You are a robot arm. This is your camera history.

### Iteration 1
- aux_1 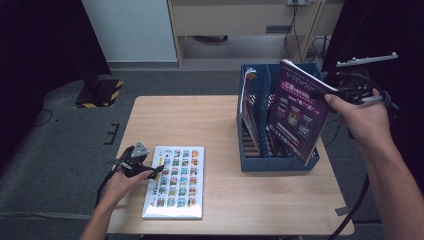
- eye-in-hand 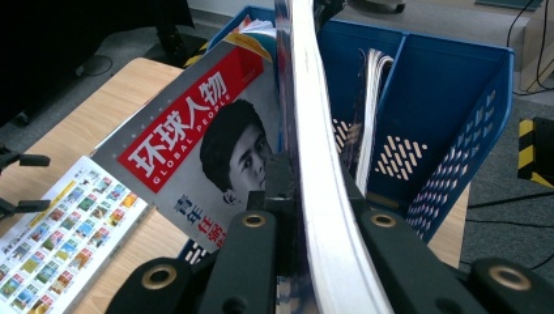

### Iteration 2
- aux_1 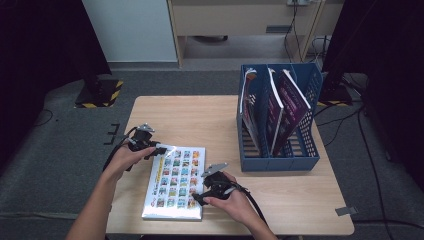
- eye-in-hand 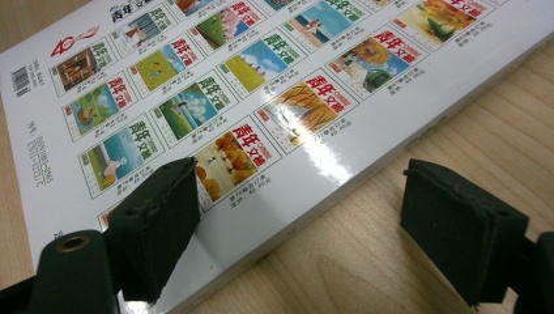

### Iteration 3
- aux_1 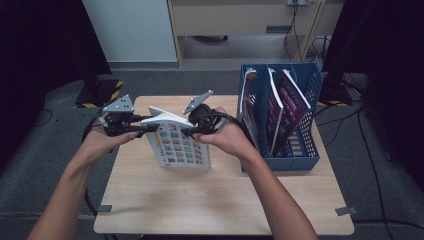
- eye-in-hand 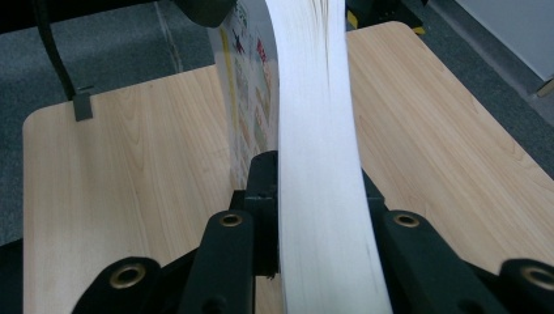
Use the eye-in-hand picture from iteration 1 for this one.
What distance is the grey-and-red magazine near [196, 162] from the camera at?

I'd say 11 inches.

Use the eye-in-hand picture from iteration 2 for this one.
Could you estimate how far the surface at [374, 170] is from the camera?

Estimated at 4 inches.

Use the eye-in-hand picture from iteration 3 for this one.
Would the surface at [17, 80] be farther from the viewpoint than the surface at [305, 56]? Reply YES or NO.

YES.

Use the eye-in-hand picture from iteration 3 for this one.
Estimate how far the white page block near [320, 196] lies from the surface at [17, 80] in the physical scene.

Roughly 61 inches in a straight line.

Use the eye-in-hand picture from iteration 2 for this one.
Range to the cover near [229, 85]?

Roughly 5 inches from the viewpoint.

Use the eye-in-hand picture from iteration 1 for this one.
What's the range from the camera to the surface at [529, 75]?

Close to 52 inches.

